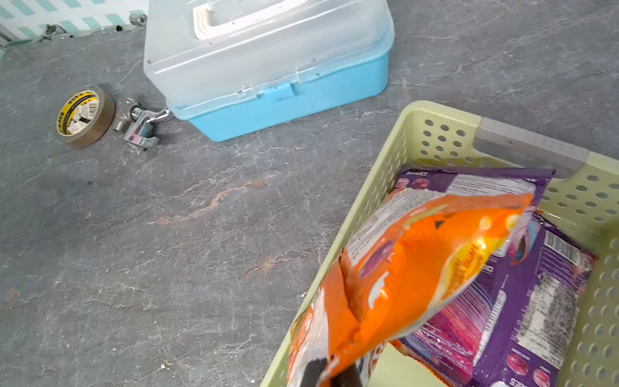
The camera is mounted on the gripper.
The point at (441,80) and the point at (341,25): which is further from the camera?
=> the point at (441,80)
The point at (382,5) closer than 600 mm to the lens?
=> yes
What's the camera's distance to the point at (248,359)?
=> roughly 315 mm
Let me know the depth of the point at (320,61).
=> roughly 327 mm
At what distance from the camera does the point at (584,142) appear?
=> roughly 297 mm
